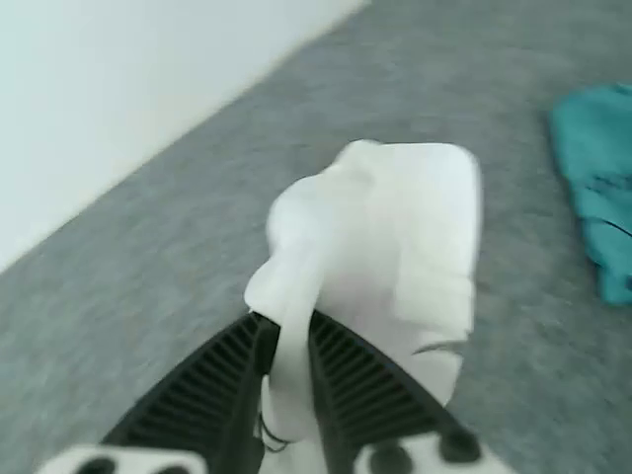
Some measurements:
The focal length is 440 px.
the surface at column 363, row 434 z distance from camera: 8 cm
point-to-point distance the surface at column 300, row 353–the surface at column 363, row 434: 4 cm
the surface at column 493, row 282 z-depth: 34 cm
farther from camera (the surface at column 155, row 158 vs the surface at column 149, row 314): the surface at column 155, row 158
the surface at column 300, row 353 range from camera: 12 cm
